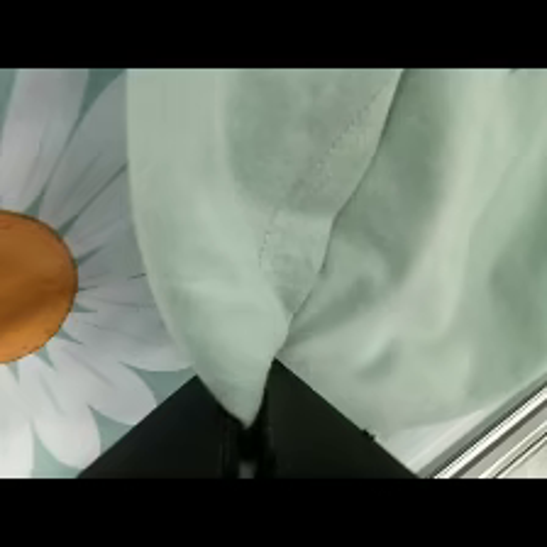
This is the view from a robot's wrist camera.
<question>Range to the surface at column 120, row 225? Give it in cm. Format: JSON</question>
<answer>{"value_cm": 14.1}</answer>
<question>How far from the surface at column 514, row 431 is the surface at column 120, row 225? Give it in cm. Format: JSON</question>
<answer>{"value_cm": 23.9}</answer>
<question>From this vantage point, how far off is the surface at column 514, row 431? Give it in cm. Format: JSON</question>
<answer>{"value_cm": 29.3}</answer>
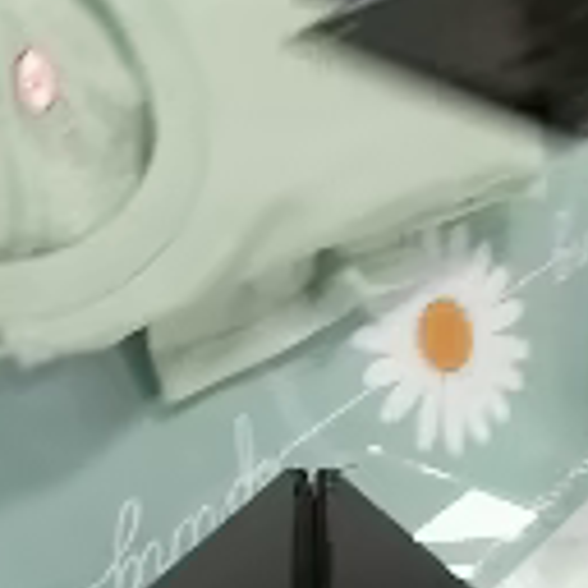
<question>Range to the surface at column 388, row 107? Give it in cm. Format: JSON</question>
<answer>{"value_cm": 57.0}</answer>
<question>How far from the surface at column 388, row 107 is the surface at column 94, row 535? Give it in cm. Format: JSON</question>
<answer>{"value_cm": 26.3}</answer>
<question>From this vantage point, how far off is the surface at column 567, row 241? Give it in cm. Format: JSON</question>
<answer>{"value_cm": 63.4}</answer>
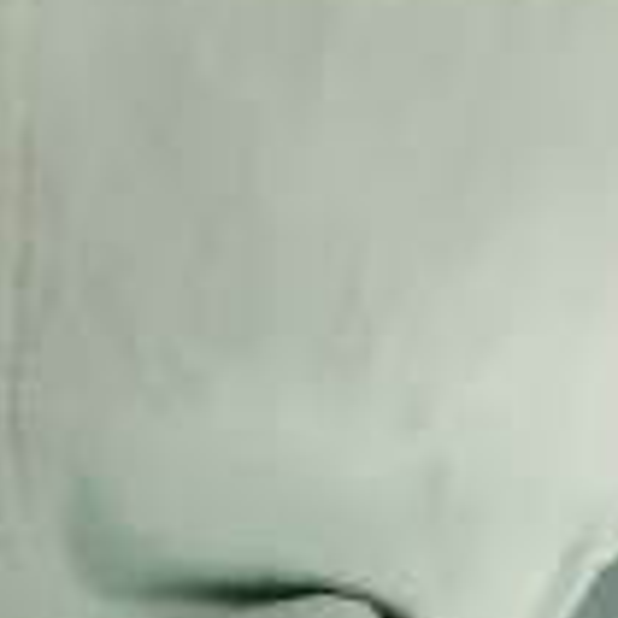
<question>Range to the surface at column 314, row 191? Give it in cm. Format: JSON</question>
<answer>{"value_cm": 15.4}</answer>
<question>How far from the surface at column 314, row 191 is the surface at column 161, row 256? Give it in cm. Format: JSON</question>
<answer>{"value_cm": 2.1}</answer>
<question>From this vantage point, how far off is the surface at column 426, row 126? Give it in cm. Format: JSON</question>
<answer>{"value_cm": 16.3}</answer>
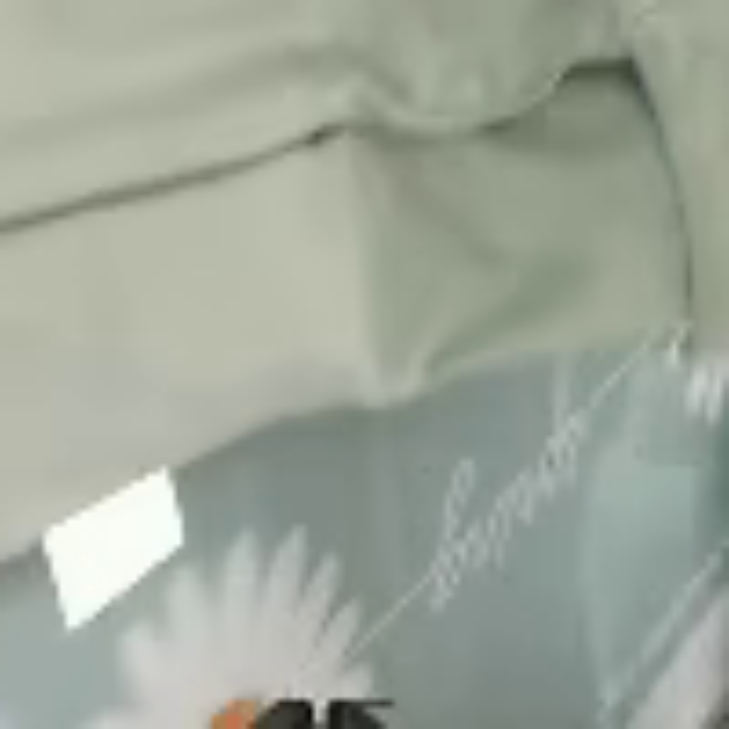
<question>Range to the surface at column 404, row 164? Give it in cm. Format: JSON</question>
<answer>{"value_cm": 46.4}</answer>
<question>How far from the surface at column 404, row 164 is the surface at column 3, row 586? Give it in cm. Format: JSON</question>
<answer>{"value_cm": 16.9}</answer>
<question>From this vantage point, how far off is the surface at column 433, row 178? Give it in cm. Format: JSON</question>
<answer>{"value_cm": 47.5}</answer>
